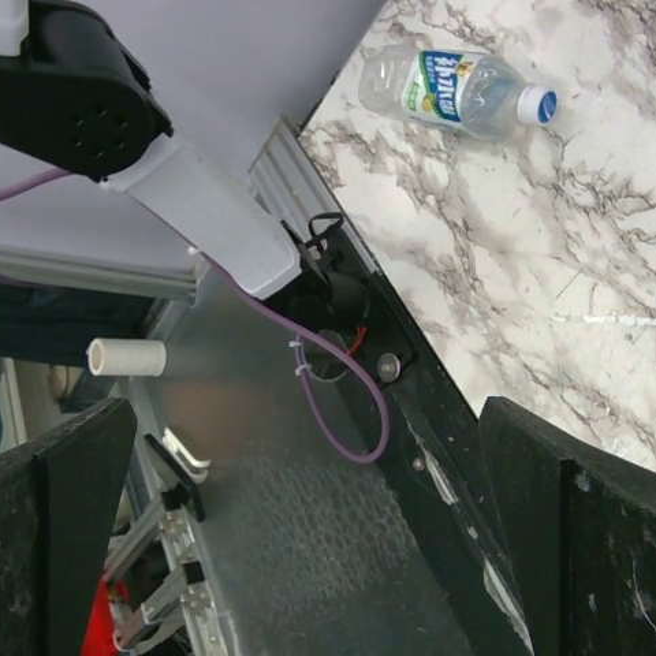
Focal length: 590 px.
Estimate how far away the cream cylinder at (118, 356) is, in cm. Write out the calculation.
True span ~ 12.0 cm
Edges: (88, 356), (165, 358)
Apparent span = sqrt((165 - 88)**2 + (358 - 356)**2) = 77 px
Depth = focal length * true span / apparent span = 590 * 12.0 / 77 = 91.9 cm
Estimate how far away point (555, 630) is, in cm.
10.3
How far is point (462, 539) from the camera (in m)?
0.536
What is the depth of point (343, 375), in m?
0.667
